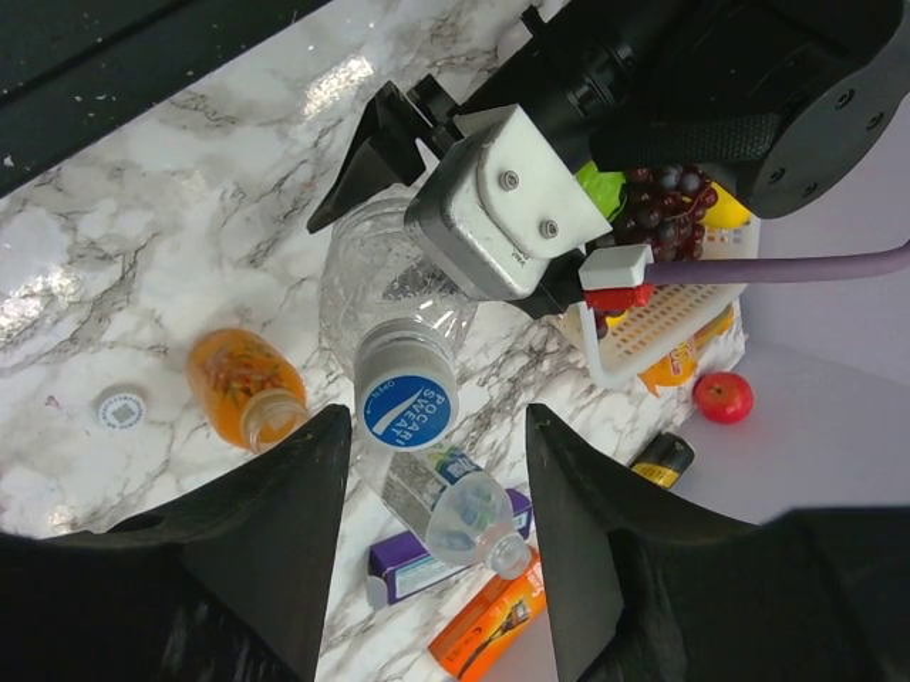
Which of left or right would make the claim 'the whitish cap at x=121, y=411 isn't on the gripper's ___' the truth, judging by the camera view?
right
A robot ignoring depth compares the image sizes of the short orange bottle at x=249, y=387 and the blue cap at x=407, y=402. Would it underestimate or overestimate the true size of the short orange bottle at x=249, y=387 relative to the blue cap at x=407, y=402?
underestimate
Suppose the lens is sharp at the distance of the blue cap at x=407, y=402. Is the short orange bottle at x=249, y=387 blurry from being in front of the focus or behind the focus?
behind the focus
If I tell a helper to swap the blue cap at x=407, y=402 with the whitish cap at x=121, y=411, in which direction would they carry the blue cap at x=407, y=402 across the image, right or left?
left
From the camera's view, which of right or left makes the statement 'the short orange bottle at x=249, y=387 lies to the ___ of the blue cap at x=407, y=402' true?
left
